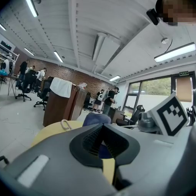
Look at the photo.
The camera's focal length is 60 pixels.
more distant of the surface at [153, 98] / the surface at [81, 103] - The surface at [153, 98].
true distance the surface at [153, 93] to the surface at [105, 59] - 2.57 meters.
the surface at [155, 92] camera range - 1.83 meters.
the surface at [65, 127] depth - 0.34 meters.
the surface at [65, 51] depth (from camera) - 2.51 meters.
